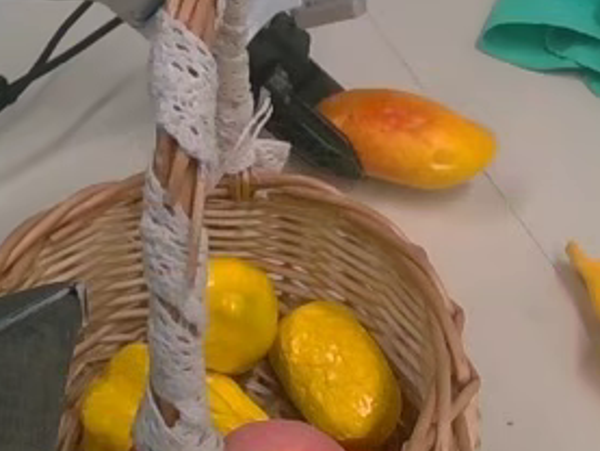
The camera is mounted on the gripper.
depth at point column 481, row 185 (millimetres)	530
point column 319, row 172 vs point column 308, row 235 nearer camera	point column 308, row 235
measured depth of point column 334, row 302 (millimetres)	393
